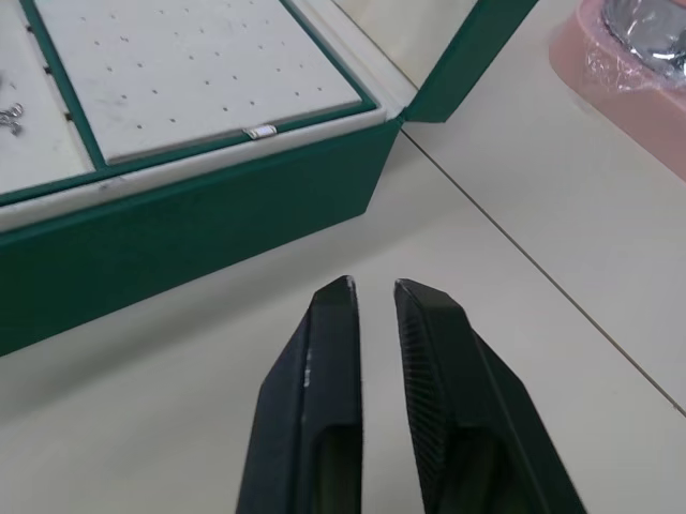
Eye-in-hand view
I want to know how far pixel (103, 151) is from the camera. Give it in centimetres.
12.2
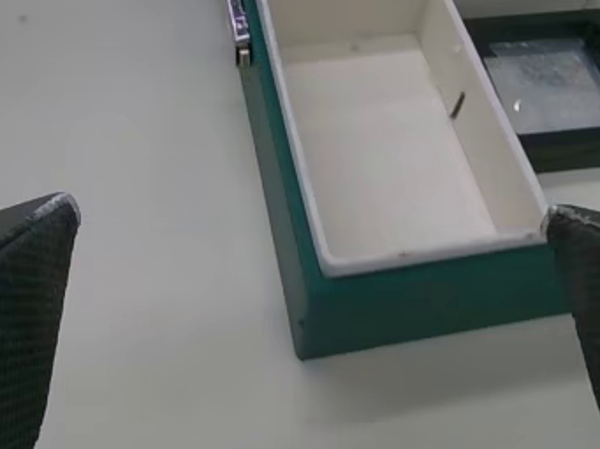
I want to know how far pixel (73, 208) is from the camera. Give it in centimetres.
9.7
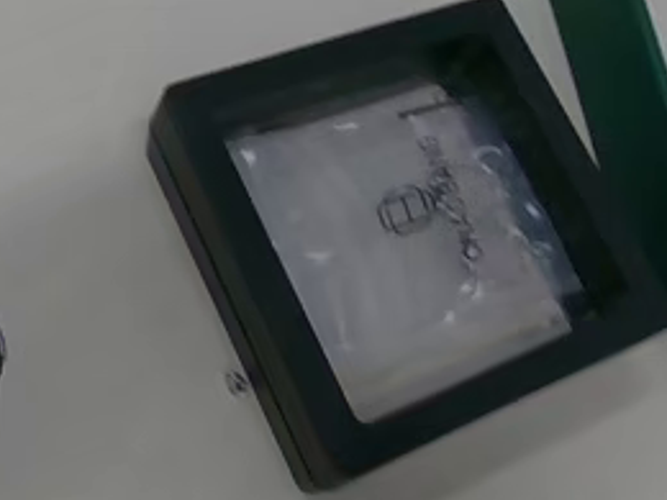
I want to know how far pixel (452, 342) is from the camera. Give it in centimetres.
17.7
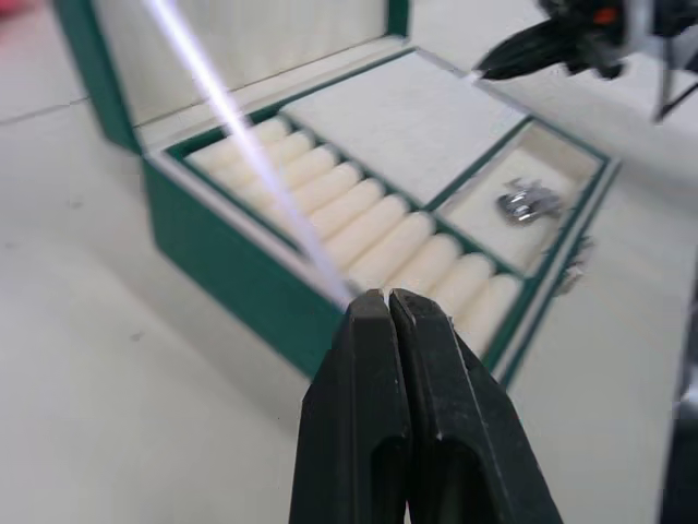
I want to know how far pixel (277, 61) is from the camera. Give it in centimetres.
25.1
